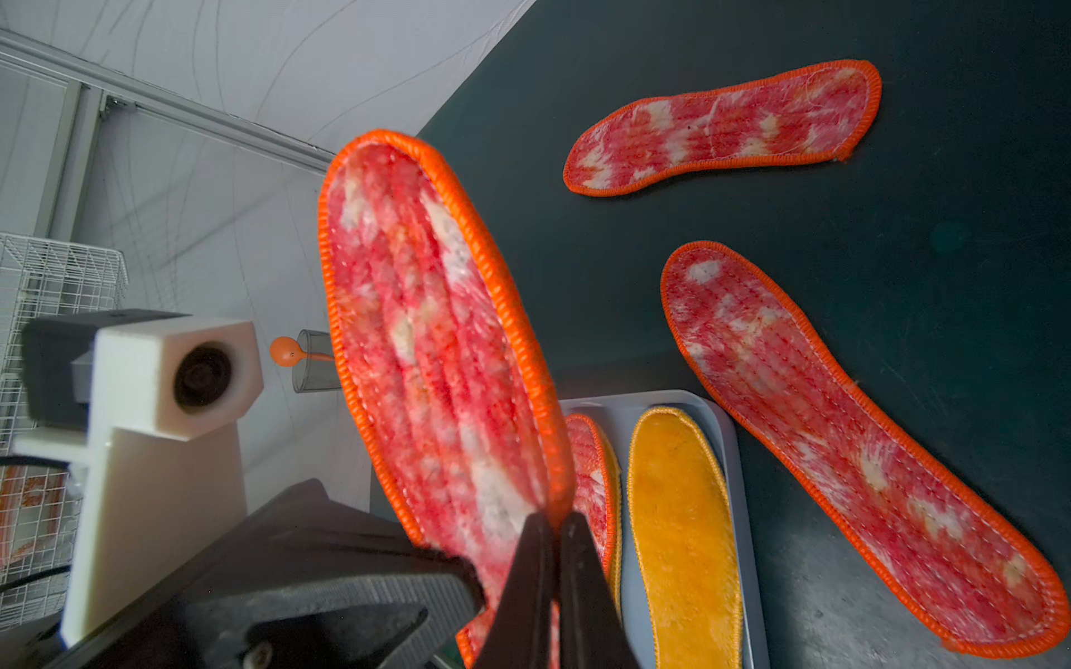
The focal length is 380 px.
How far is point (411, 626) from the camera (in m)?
0.105
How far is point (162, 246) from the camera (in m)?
0.562
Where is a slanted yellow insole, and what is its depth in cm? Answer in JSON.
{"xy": [678, 495], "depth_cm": 25.5}
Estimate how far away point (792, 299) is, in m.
0.233
